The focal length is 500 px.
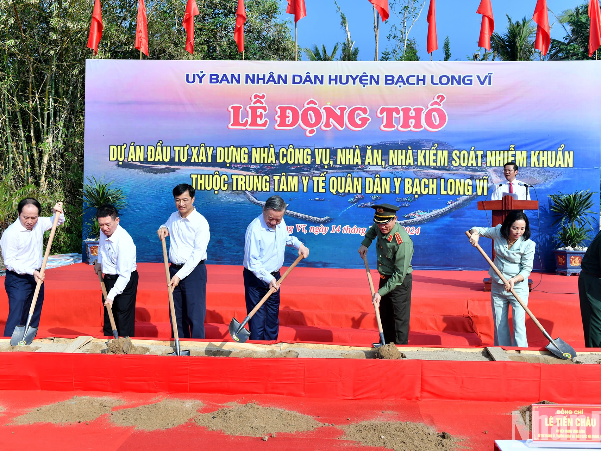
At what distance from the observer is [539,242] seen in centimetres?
707

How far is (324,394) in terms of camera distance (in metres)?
3.22

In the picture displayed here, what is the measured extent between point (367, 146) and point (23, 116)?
6537mm

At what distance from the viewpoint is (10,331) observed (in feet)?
13.3

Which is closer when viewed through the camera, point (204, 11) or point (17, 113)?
point (17, 113)

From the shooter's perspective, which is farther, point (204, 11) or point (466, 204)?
point (204, 11)

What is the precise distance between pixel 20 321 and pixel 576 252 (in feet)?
21.6

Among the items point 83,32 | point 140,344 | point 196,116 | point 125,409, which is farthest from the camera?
point 83,32

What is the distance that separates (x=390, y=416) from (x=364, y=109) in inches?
203

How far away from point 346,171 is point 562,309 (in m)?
3.46

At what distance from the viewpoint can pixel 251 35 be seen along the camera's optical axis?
1351 centimetres

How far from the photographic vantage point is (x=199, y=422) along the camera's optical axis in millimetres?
2845

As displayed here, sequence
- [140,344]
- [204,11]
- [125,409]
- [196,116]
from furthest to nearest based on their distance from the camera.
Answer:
1. [204,11]
2. [196,116]
3. [140,344]
4. [125,409]

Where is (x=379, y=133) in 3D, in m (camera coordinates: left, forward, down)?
(-1.15, 7.25, -1.35)

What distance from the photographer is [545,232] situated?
7.05 meters

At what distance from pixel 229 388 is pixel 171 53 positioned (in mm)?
8865

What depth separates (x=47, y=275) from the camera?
253 inches

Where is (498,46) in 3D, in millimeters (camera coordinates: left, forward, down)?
(-5810, 14471, -5247)

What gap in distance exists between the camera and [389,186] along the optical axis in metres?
7.23

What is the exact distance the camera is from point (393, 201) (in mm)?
7227

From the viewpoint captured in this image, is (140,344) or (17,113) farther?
(17,113)

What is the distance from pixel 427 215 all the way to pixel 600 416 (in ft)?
18.8

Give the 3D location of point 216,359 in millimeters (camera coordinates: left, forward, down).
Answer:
(537, 3202, 854)
